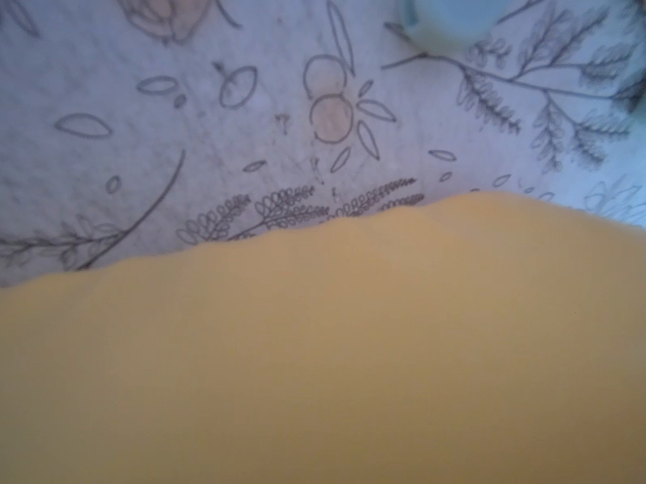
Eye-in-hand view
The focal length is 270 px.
estimated 3D distance, the spot at 501,20 to the spot at 100,190: 120 mm.
the spot at 412,197 depth (from camera): 94 mm.
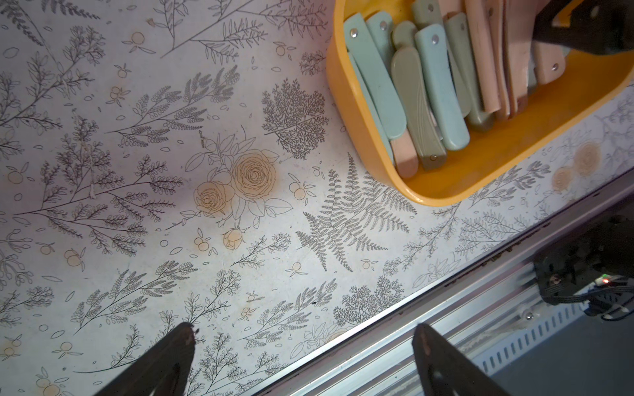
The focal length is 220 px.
estimated 3D distance, the spot at 461,368 to the spot at 394,220: 171 mm.
the spot at 461,368 depth (from camera): 69 mm.
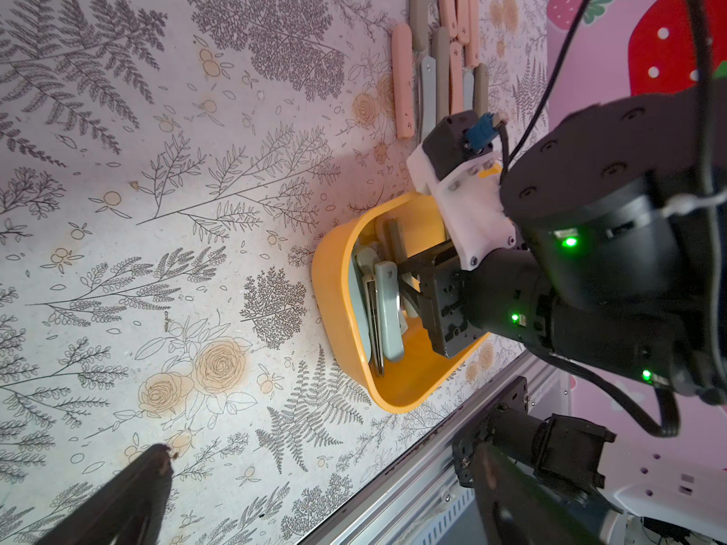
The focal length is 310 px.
estimated 3D distance, the spot at 229,296 to the spot at 664,122: 242 mm.
the spot at 664,122 depth (from camera): 125 mm.
